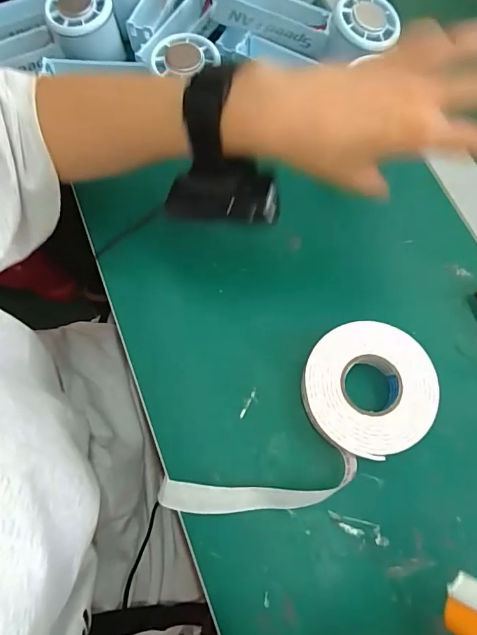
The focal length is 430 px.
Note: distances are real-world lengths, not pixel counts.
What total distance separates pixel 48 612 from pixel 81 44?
422 millimetres

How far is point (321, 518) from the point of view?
0.960 feet

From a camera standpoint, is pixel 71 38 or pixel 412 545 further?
pixel 71 38

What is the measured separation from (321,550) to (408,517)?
0.209 ft

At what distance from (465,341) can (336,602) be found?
21.0cm

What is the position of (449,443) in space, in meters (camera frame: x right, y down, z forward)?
(0.152, 0.091, 0.310)

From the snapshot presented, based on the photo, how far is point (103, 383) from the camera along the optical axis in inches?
18.38

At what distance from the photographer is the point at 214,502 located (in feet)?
0.938

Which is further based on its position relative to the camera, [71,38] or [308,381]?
[71,38]

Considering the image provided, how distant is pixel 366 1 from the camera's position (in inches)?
13.92

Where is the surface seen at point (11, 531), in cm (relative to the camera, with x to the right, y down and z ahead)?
(-12.1, 11.4, 22.8)

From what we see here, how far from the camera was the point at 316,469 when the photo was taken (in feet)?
0.987

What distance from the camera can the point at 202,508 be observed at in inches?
11.33

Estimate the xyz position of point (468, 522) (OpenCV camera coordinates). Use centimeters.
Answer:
(15.6, 13.9, 29.1)

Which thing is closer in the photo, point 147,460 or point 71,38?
point 71,38

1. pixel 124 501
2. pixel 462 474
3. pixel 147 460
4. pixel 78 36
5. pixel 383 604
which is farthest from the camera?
pixel 147 460

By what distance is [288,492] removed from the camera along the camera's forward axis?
10.99 inches

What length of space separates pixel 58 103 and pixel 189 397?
229 millimetres

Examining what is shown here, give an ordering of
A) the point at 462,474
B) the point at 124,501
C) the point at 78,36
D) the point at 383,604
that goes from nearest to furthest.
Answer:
the point at 383,604
the point at 462,474
the point at 78,36
the point at 124,501

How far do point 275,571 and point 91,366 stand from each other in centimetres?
29.3

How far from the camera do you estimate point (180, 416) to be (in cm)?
31.4

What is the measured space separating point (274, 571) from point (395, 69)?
31.4 cm

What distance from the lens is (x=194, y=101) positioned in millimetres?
234
